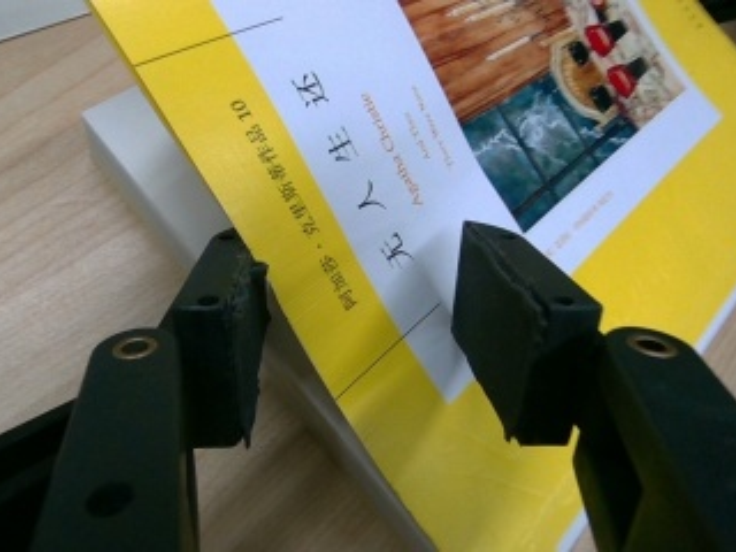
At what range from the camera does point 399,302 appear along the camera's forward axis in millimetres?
116

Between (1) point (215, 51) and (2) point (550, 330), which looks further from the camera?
(1) point (215, 51)

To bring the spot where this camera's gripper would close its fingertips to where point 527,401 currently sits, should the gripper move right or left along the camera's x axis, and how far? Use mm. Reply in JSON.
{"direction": "right", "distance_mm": 29}

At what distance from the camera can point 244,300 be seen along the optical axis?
0.262 ft

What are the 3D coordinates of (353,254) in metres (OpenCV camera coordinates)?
(-0.004, -0.005, 0.112)

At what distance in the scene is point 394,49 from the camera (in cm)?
12.7

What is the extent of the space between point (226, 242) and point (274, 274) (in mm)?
11

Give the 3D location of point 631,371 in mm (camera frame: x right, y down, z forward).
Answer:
(34, 13, 68)

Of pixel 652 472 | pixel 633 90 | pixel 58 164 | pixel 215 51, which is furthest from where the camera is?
pixel 633 90

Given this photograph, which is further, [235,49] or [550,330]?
[235,49]

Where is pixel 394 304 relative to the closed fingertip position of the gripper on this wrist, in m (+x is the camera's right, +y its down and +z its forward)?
(0.010, 0.011, 0.007)

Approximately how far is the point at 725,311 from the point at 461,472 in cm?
10.8

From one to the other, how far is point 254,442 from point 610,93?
6.03 inches

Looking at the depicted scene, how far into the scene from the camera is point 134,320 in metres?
0.11

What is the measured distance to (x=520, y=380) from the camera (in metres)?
0.08

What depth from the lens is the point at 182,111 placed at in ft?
0.31

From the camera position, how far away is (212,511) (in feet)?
0.33

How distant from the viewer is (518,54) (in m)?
0.15

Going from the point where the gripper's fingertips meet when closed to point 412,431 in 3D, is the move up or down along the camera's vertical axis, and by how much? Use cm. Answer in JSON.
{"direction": "down", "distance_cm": 3.9}

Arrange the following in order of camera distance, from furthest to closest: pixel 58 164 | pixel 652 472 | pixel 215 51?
pixel 58 164, pixel 215 51, pixel 652 472

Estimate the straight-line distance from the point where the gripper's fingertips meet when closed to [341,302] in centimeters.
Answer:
1.1

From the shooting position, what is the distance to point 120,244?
0.391 ft

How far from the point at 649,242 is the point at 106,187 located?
0.16 metres

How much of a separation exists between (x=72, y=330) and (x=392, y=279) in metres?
0.07

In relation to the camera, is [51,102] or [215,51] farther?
[51,102]

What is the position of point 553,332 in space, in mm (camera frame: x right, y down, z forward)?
(27, 8, 76)
